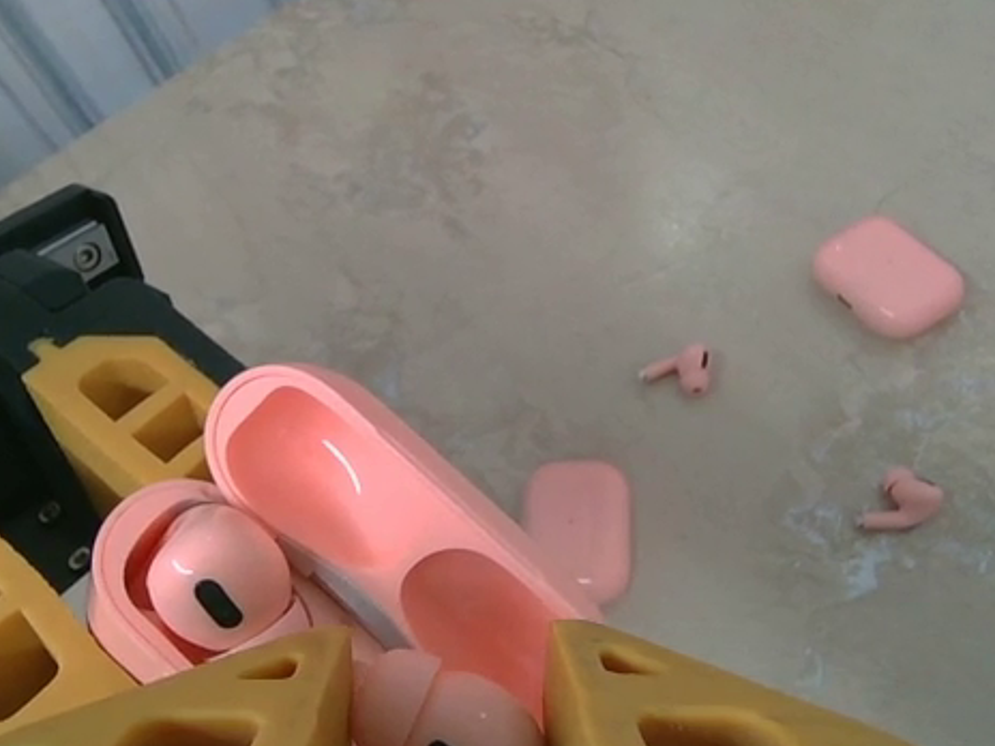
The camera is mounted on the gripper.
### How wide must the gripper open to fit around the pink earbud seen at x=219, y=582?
Maybe 1.5 cm.

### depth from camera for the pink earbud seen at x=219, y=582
About 9.5 cm.

